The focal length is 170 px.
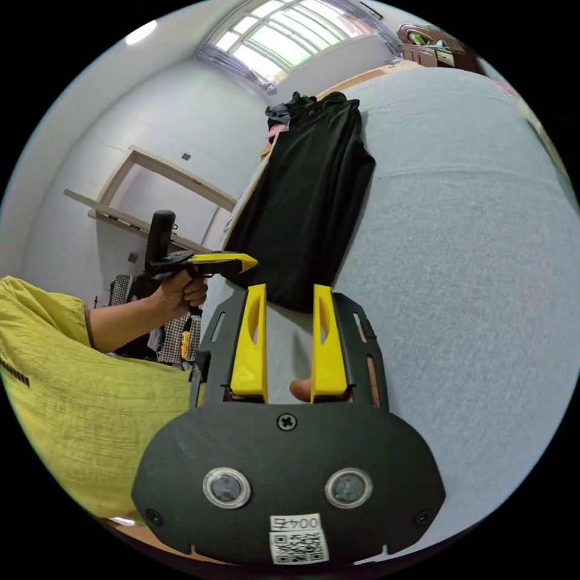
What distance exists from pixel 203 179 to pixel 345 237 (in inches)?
105.53

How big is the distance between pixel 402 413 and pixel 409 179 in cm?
25.7

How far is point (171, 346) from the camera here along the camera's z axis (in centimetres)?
109.6

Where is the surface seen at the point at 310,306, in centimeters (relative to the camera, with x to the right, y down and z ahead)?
(2.2, 1.4, 19.3)

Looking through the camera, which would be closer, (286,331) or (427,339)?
(427,339)

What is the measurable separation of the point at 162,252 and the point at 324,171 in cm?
29.7

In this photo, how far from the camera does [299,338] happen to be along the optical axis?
20.8cm

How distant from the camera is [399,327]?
5.21 inches

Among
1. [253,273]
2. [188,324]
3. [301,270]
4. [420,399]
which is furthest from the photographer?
[188,324]

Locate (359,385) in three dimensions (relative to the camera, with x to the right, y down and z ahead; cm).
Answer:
(2.8, 3.8, 6.1)

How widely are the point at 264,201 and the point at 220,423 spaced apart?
43.2 centimetres

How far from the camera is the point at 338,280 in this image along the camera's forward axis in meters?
0.192

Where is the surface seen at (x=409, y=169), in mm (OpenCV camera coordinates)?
(154, -163, 151)

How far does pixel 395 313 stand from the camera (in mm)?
138

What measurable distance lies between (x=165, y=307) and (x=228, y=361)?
0.965 ft

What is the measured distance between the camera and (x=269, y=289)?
25.4 centimetres

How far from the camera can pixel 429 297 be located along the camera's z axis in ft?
0.390

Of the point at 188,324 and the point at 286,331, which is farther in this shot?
the point at 188,324

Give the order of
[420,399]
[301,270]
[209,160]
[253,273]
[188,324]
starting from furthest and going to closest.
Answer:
[209,160], [188,324], [253,273], [301,270], [420,399]

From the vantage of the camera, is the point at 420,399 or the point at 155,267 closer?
the point at 420,399

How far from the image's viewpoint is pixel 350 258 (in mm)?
188

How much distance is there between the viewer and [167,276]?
0.798 feet

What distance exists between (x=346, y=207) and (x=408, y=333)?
0.542ft
